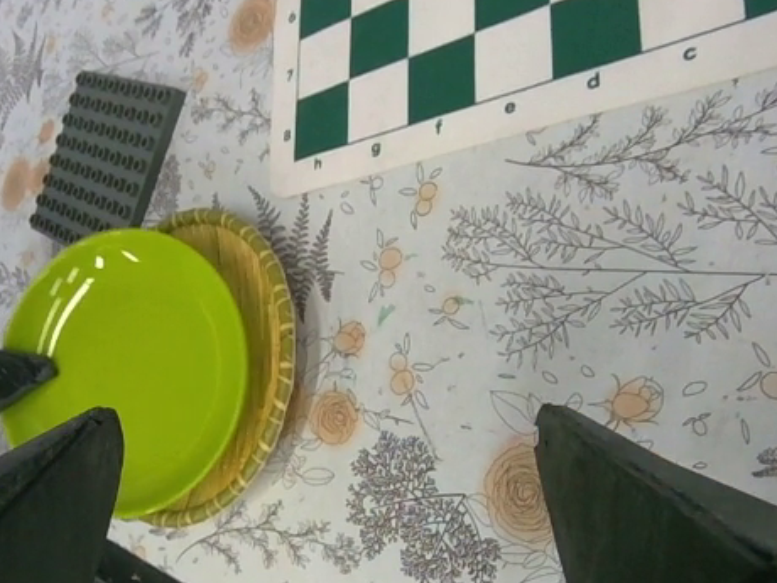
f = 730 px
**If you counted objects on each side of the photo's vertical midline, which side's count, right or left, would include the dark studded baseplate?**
left

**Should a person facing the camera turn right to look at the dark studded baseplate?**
yes

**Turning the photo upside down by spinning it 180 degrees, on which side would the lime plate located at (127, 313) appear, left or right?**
right

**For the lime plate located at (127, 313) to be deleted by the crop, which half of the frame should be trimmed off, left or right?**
left

